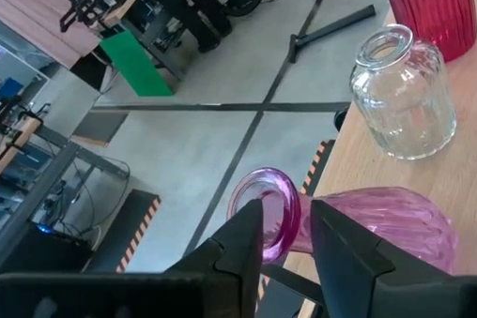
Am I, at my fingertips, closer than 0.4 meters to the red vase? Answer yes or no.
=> yes
